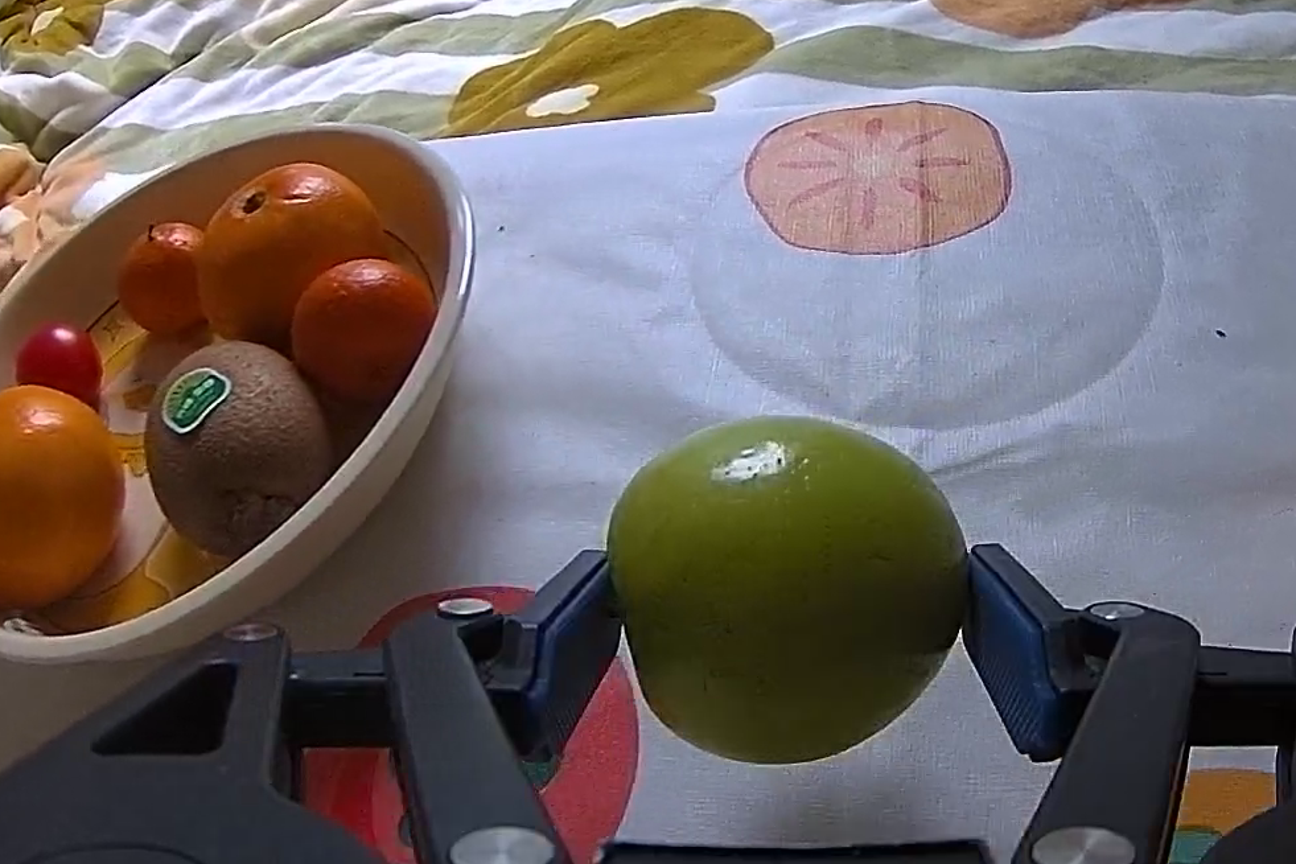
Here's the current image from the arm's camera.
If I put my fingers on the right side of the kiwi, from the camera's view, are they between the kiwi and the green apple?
Yes.
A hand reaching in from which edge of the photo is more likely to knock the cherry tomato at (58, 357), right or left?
Left.
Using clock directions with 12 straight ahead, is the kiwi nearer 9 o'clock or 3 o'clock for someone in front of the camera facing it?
3 o'clock.
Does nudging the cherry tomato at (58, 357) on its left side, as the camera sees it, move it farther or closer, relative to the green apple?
Closer.
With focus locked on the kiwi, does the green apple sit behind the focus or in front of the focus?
In front of the focus.
